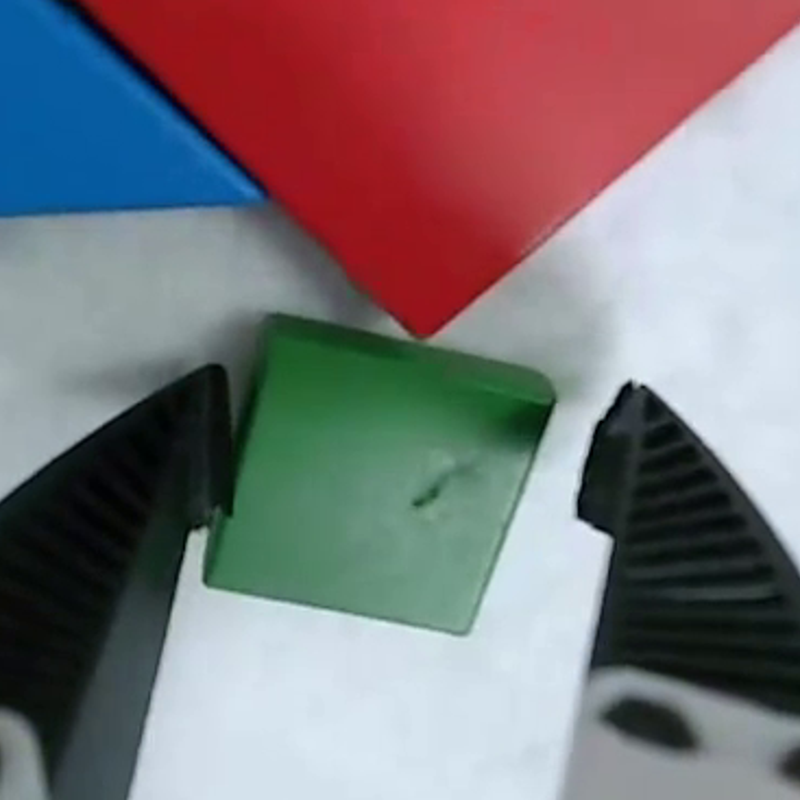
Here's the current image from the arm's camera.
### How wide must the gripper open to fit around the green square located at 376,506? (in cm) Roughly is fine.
Approximately 3cm

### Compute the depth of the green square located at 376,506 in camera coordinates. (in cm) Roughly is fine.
Approximately 12cm

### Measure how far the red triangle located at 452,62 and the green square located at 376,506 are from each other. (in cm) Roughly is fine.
Approximately 5cm

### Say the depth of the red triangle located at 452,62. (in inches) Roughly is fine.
Approximately 4in

